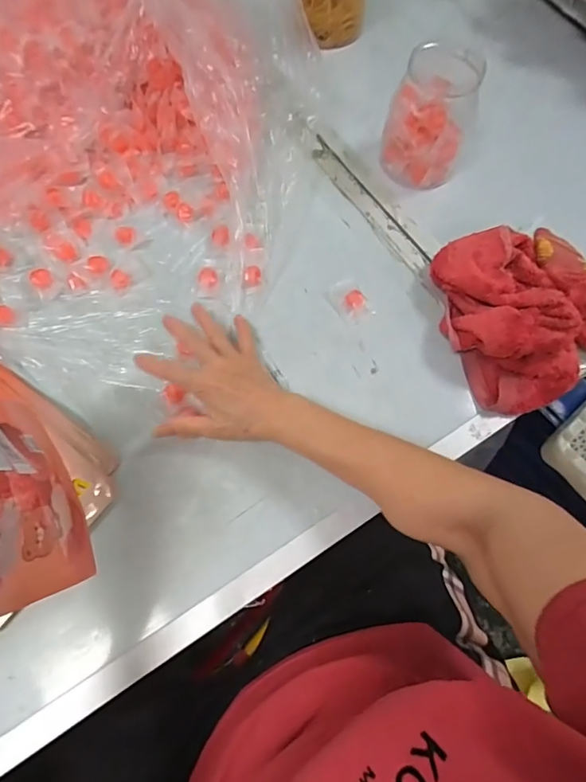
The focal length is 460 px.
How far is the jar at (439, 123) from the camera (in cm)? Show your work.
Endpoints: (456, 44), (401, 184)
Physical size ≈ 18.1 cm
Size in the image = √((456 - 401)² + (184 - 44)²) = 150 px
Distance = focal length · physical size / size in the image = 460 · 18.1 / 150 = 55.5 cm
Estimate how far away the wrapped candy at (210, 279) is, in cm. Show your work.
Endpoints: (208, 266), (208, 295)
Physical size ≈ 3.3 cm
Size in the image = 295 - 266 = 29 px
Distance = focal length · physical size / size in the image = 460 · 3.3 / 29 = 52.3 cm
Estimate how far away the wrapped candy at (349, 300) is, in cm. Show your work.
Endpoints: (336, 282), (360, 322)
Physical size ≈ 5.4 cm
Size in the image = √((360 - 336)² + (322 - 282)²) = 47 px
Distance = focal length · physical size / size in the image = 460 · 5.4 / 47 = 52.9 cm
